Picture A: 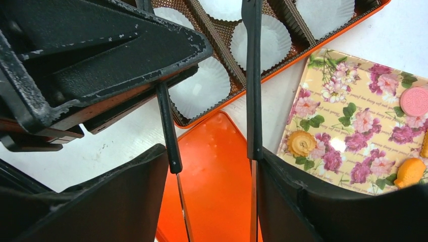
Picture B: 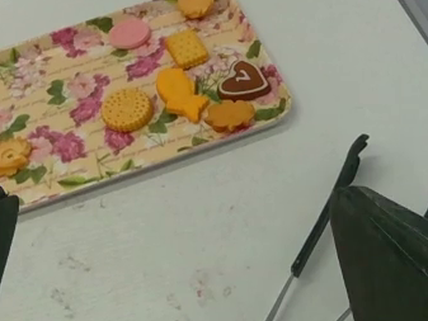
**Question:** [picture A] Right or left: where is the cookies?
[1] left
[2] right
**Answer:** [2]

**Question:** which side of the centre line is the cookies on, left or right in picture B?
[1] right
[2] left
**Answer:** [2]

